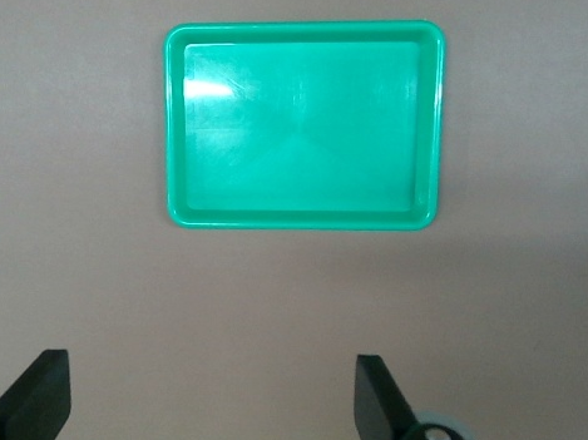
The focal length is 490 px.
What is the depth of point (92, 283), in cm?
67.0
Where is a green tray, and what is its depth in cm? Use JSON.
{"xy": [215, 87], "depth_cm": 62.1}
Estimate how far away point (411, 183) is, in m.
0.624
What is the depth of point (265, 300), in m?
0.659
